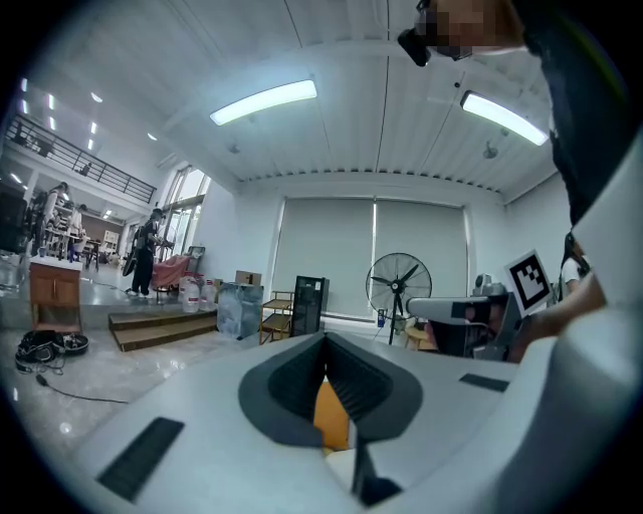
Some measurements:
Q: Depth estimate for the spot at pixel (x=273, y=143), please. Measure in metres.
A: Somewhere near 1.82 meters.
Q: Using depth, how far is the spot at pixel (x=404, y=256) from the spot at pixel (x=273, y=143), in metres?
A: I'd say 2.33 meters.
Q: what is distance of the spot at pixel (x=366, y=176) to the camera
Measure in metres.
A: It's about 2.30 meters away.
